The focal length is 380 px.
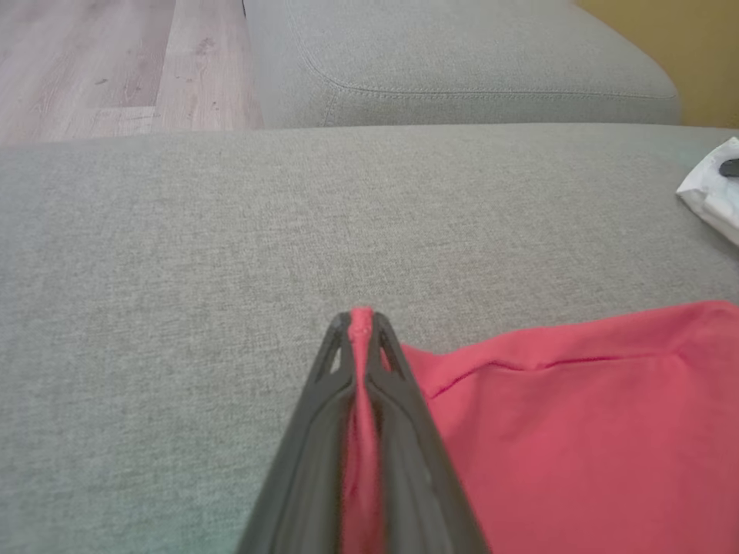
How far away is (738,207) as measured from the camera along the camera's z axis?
0.696ft

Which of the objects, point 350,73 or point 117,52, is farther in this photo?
point 117,52

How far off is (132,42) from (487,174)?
1381mm

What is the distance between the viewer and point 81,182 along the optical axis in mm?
192

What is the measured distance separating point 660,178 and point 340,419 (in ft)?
0.96

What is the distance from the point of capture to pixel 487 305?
6.31 inches

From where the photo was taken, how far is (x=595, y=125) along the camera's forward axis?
0.32 meters

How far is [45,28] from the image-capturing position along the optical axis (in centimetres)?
115.5

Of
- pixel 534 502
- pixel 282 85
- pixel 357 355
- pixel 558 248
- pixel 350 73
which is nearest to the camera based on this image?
pixel 357 355

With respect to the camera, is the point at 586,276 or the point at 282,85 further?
the point at 282,85

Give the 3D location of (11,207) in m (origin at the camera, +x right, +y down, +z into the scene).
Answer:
(-0.173, -0.034, 0.173)

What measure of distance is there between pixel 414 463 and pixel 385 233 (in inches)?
5.20

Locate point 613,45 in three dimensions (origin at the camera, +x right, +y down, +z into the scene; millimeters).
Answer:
(340, -324, 532)

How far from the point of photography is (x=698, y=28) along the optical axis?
0.55 metres

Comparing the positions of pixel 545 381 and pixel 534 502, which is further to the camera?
pixel 545 381

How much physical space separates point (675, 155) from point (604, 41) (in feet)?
1.16

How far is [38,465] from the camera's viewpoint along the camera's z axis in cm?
10.3

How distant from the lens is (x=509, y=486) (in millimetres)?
114

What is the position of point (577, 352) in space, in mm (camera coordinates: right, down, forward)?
(79, 29, 142)

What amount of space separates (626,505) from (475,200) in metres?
0.15

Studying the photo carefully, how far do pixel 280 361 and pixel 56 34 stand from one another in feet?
5.22

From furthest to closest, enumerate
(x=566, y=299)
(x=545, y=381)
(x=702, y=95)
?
(x=702, y=95) → (x=566, y=299) → (x=545, y=381)

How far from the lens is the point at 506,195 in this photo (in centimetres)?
21.8
